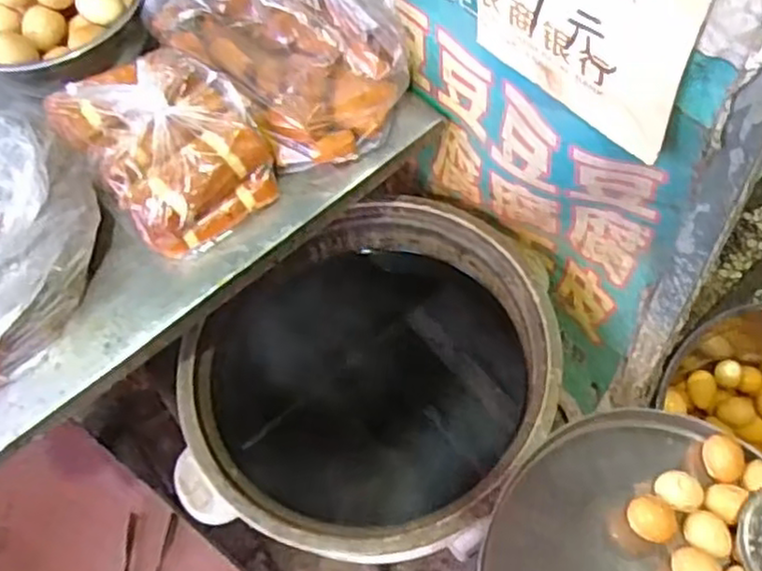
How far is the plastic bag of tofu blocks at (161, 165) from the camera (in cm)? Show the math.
Edge pixels: (106, 70), (233, 228)
Real size: about 21.3 cm
Size in the image = sqrt((233 - 106)^2 + (228 - 70)^2) = 203 px
Focal length: about 710 px
Depth = focal length * real size / size in the image = 710 * 21.3 / 203 = 74.5 cm
